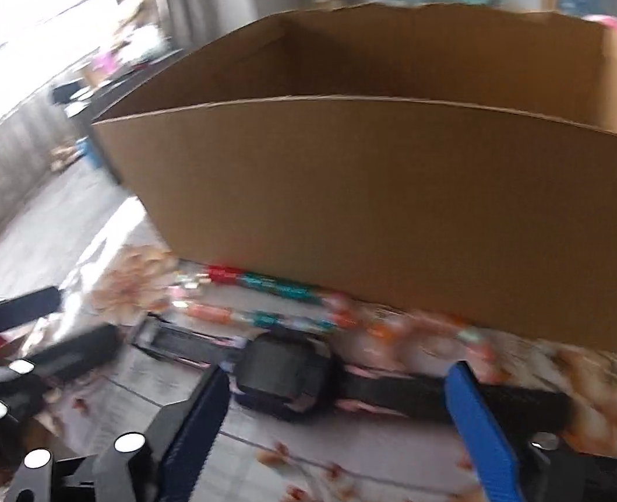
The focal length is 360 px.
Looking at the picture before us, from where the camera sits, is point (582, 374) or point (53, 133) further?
point (53, 133)

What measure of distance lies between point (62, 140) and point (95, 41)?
2.487ft

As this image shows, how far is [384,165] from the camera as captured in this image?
12.5 cm

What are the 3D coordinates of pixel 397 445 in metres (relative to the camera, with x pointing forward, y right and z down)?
(0.132, 0.037, 0.082)

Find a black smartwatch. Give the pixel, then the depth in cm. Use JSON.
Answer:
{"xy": [289, 378], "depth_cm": 15.2}

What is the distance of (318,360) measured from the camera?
156 millimetres

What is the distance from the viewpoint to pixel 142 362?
7.61 inches

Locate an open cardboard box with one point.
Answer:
(426, 212)

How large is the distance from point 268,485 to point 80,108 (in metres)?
1.58

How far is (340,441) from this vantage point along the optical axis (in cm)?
14.0

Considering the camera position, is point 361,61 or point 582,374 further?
point 361,61

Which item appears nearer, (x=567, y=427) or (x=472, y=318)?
(x=567, y=427)

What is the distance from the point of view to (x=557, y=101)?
9.42 inches

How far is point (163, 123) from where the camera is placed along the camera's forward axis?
0.16 metres

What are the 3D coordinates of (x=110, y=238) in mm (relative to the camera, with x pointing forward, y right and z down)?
(289, -179, -14)

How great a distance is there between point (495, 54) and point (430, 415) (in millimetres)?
287

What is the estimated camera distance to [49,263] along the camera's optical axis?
121.1 cm

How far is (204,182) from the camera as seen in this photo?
0.18 metres

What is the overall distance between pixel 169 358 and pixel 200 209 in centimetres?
8.7
